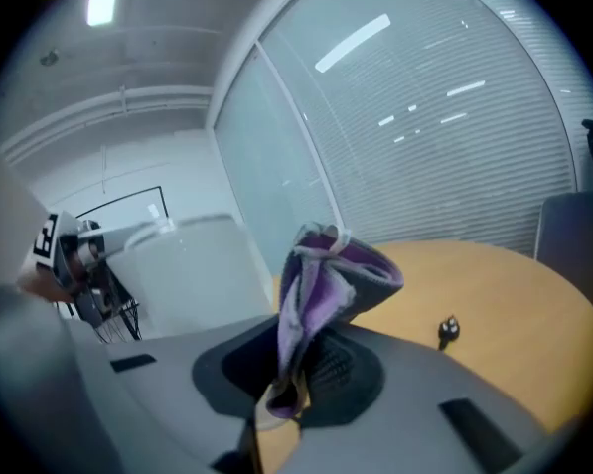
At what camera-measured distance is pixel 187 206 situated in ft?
4.528

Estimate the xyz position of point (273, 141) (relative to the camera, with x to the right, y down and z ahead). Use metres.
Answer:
(-0.152, -0.646, 0.913)

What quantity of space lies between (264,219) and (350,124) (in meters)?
0.949

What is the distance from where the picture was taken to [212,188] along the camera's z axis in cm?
153.8

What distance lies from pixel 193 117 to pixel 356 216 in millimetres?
2478

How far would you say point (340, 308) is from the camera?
0.200ft

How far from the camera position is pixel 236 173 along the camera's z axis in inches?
54.10

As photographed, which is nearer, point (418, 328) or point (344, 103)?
point (418, 328)

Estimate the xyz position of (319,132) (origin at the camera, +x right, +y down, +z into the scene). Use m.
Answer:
(0.119, -0.537, 0.682)

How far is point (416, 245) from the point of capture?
0.500 m

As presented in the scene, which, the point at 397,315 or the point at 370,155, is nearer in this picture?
the point at 397,315

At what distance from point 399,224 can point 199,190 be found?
1.831m

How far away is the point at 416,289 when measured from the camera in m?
0.287

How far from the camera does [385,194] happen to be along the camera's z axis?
1.904 ft

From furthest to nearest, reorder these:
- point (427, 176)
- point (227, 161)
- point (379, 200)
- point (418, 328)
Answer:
point (227, 161) → point (379, 200) → point (427, 176) → point (418, 328)

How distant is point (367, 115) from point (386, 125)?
0.098m

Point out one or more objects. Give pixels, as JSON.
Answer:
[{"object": "cloth", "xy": [323, 274]}, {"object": "bare table", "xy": [502, 294]}]

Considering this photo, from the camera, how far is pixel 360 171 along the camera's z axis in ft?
2.047
